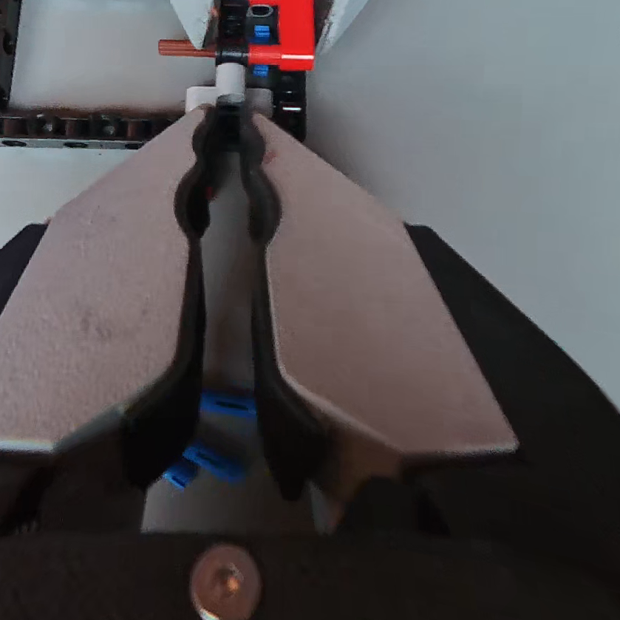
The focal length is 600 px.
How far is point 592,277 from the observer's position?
17.1cm

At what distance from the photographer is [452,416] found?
7.5cm

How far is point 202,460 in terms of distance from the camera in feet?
0.478

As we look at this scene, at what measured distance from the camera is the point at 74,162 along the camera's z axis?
14.7 cm

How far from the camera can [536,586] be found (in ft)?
0.197

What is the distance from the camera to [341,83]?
16.1 centimetres

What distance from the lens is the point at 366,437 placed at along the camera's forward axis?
0.072 meters
